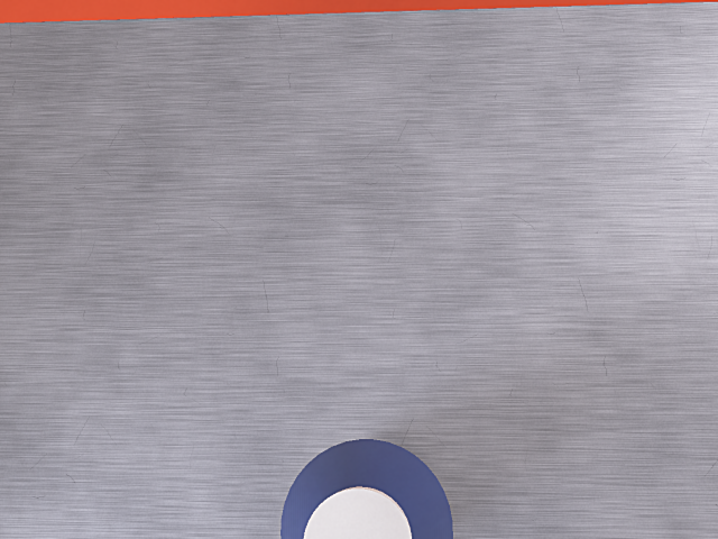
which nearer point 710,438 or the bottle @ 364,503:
bottle @ 364,503
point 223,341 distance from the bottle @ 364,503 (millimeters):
201
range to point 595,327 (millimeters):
360
